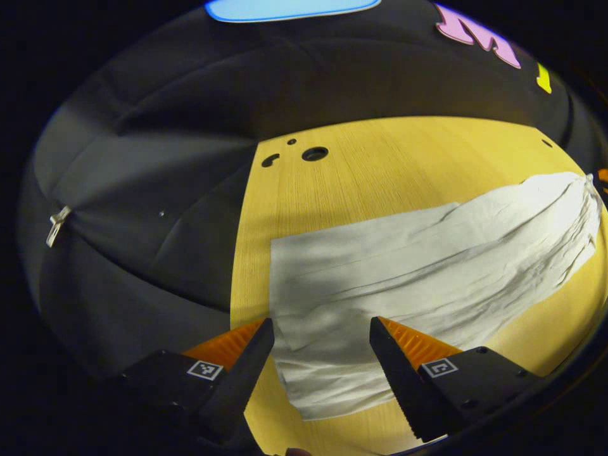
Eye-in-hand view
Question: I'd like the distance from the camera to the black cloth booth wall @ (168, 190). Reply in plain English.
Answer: Looks like 41.4 centimeters.

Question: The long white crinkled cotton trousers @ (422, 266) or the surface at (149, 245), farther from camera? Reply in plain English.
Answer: The surface at (149, 245), I'd say.

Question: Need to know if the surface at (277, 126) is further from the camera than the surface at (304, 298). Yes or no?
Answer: Yes.

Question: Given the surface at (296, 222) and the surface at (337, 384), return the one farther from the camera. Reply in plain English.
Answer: The surface at (296, 222), it's more distant.

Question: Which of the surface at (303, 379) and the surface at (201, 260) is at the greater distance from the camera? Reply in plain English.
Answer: My answer is the surface at (201, 260).

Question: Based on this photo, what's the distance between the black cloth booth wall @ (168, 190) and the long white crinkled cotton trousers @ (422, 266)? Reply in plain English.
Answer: I get 54.0 centimeters.

